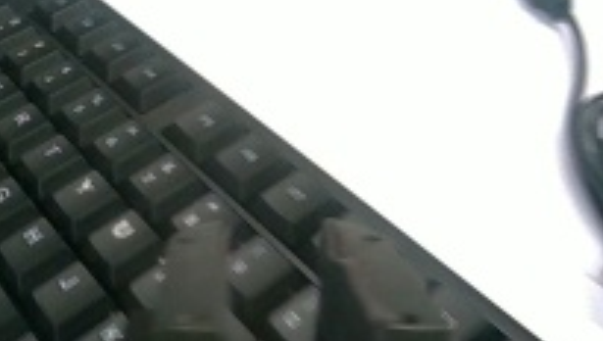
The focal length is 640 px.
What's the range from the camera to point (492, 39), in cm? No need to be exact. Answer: 25 cm
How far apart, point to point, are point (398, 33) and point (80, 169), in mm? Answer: 134 mm
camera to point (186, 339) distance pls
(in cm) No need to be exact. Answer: 7 cm
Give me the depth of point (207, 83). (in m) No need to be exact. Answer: 0.20 m
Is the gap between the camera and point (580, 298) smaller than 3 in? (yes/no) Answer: No
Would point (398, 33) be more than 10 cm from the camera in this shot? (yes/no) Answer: Yes
